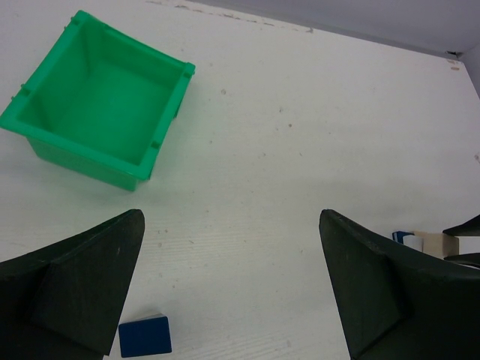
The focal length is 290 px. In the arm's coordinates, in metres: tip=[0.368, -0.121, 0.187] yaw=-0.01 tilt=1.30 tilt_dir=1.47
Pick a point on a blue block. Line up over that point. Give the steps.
Blue block: at (145, 337)
Where the gripper would land: (175, 276)
Gap right in the image ≈ -0.024 m
Gap up in the image ≈ -0.056 m
Image right, in the arm's axes = (cos(yaw), sin(yaw)) = (cos(-0.01), sin(-0.01)) = (1.000, -0.010)
Image up, in the arm's axes = (-sin(yaw), cos(yaw)) = (0.010, 1.000)
Move = gap right × image right + gap up × image up = -0.024 × (1.000, -0.010) + (-0.056) × (0.010, 1.000) = (-0.025, -0.056) m
New position = tip + move = (0.368, -0.121) + (-0.025, -0.056) = (0.343, -0.177) m
Length of the move = √((-0.025)² + (-0.056)²) = 0.061 m
Lined up to begin with (within 0.02 m)? 0.061 ≥ 0.02, so no
